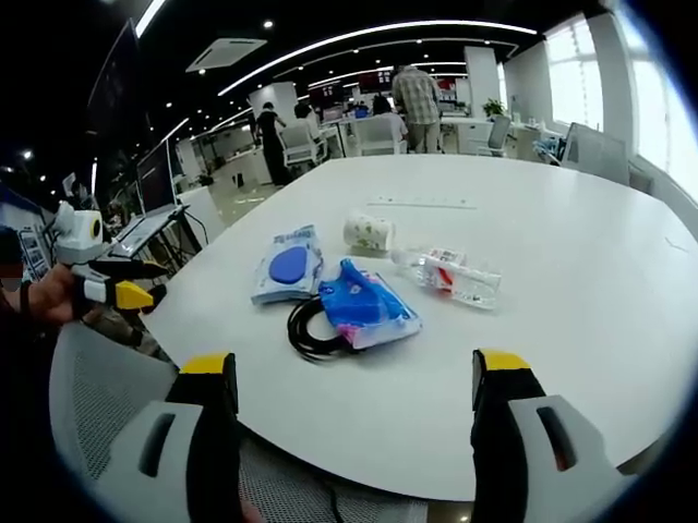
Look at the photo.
Question: So how far away from us is point 536,271 in this picture?
Answer: 0.30 meters

Question: Which one is less deep in the scene, point 195,168 or point 217,88?
Answer: point 217,88

Question: Point 298,106 — depth?
Answer: 2.52 meters

Question: So how far is point 194,181 from point 298,106?
Answer: 4.03 meters

Question: please estimate depth for point 380,399
Answer: 0.21 meters

